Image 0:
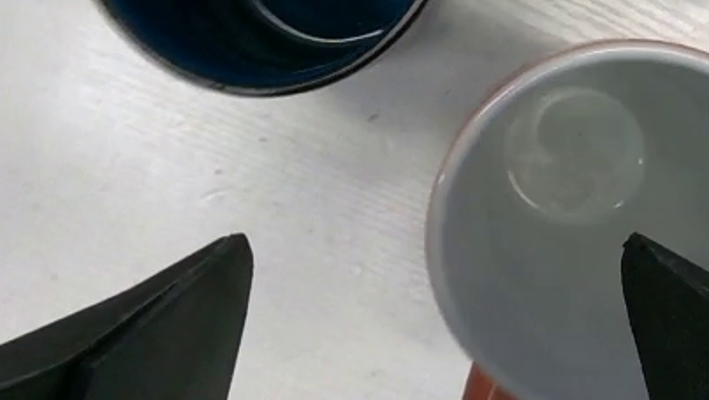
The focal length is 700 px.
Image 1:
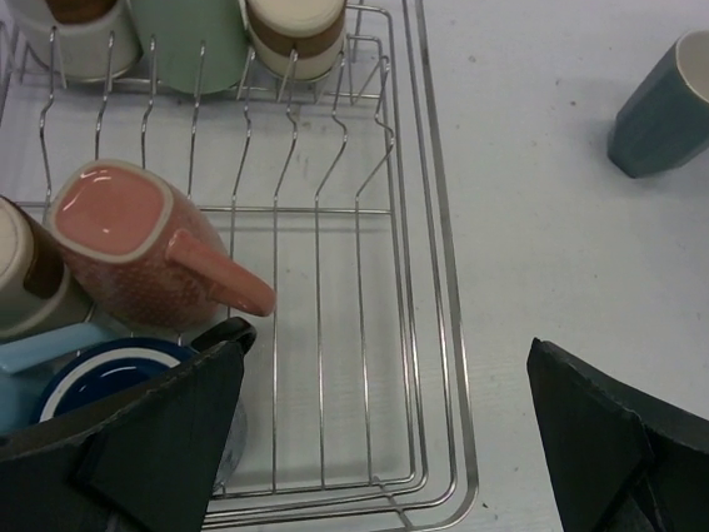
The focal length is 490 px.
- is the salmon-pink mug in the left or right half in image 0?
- right
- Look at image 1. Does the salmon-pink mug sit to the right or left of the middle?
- left
